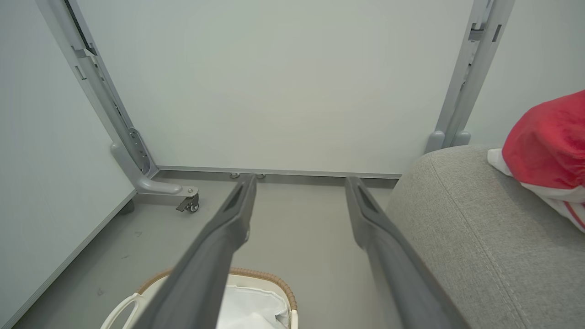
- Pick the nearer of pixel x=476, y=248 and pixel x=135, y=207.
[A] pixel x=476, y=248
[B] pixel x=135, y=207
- A
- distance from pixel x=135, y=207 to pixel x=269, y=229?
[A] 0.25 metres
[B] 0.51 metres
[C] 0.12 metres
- B
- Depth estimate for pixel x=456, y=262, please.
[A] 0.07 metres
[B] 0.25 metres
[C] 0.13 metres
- B
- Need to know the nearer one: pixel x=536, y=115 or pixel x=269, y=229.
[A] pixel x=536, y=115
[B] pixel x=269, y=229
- A
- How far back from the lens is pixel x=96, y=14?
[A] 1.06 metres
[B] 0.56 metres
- B
